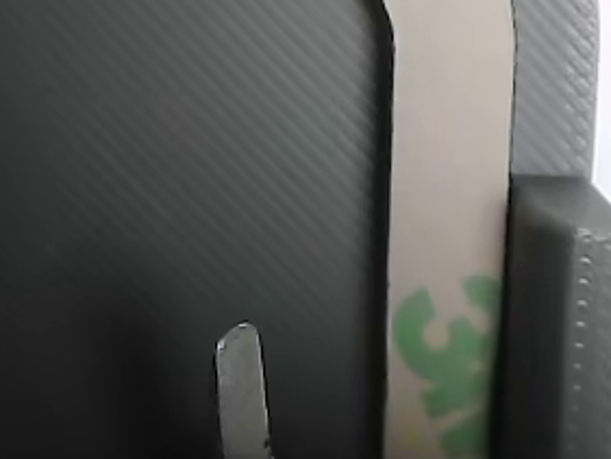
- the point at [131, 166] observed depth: 14.5 centimeters
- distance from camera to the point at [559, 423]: 13.1 centimeters
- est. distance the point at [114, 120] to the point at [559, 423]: 5.1 centimeters
